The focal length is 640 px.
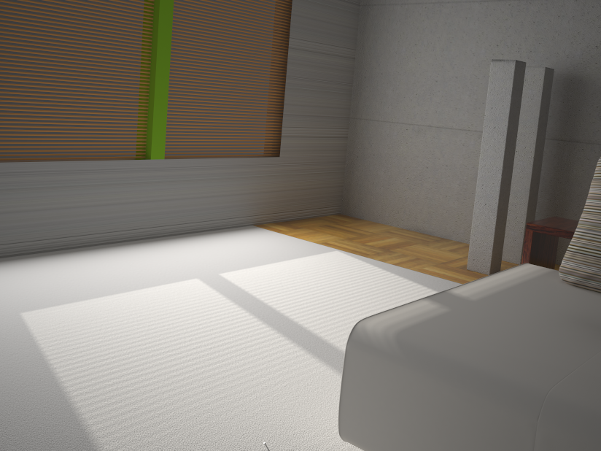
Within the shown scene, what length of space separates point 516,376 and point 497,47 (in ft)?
15.2

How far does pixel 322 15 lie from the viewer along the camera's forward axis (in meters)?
6.43

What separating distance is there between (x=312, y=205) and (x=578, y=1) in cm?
319

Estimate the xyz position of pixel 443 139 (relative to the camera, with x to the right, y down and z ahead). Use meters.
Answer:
(1.42, -0.85, 6.35)

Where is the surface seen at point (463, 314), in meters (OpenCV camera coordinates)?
(0.61, 0.33, 2.45)

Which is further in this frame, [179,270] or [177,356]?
[179,270]

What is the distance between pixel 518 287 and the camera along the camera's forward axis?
2.88 metres

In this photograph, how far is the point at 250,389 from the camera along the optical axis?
2.87 meters

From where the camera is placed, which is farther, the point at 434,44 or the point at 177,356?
the point at 434,44

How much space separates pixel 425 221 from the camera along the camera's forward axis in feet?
21.6

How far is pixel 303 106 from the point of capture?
6.48 meters

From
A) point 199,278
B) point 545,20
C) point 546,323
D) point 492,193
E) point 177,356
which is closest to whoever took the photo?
point 546,323

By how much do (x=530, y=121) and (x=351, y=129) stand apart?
2.19m

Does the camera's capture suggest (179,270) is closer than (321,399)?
No

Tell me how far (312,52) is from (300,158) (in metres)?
1.08

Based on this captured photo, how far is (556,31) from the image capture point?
551 centimetres

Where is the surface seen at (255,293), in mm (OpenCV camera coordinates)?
(-289, 431, 4198)

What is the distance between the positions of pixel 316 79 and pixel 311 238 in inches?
67.8

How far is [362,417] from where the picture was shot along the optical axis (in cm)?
224

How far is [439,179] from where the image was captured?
253 inches

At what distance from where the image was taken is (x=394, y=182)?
6.77m

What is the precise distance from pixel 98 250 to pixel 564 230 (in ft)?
10.8

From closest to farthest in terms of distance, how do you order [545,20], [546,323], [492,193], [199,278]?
1. [546,323]
2. [199,278]
3. [492,193]
4. [545,20]
